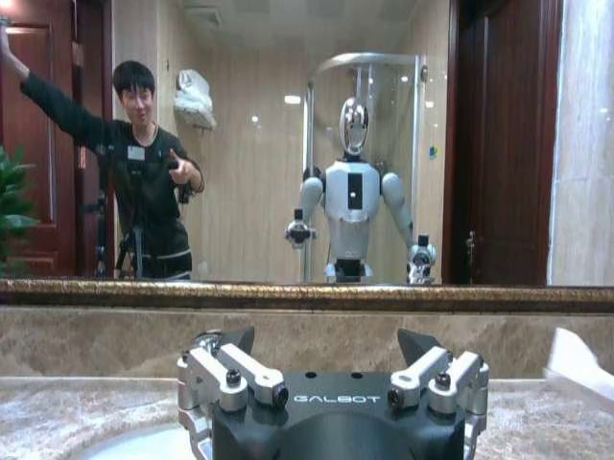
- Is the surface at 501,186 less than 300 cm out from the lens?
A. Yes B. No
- A
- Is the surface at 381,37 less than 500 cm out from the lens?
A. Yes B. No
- A
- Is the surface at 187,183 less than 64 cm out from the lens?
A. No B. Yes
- A
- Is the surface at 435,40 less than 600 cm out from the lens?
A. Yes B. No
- A
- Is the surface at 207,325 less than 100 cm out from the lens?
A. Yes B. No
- A
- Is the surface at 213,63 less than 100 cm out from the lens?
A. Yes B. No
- B
